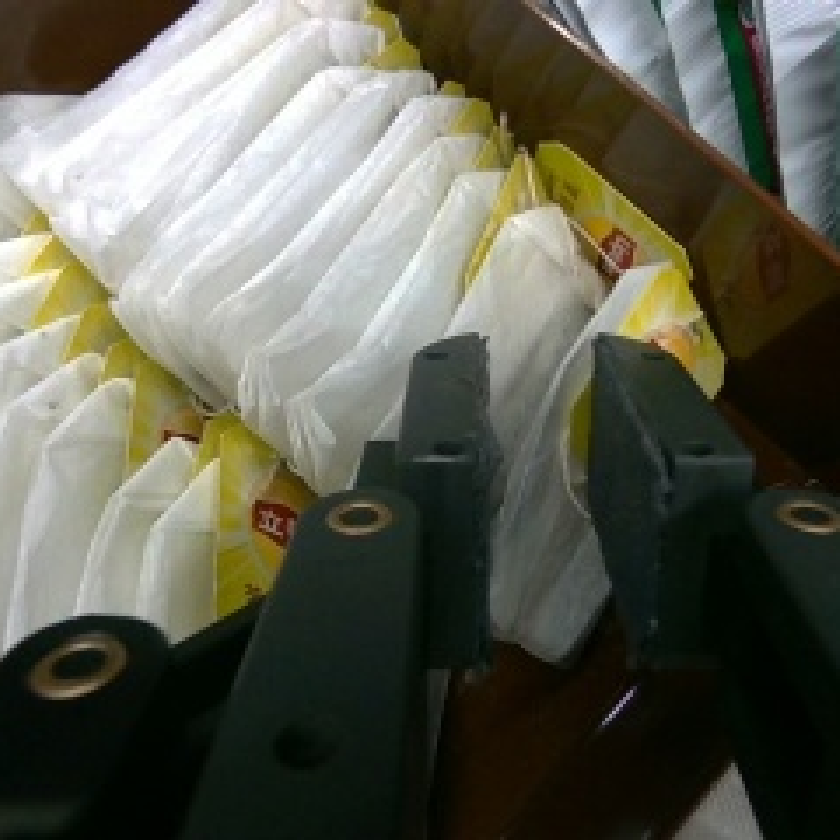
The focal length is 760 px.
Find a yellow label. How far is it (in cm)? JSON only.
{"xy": [628, 243], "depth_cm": 11.4}
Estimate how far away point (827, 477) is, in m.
0.118
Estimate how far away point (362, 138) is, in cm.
10.9
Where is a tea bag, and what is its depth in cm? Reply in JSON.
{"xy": [334, 411], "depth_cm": 9.9}
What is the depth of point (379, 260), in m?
0.104
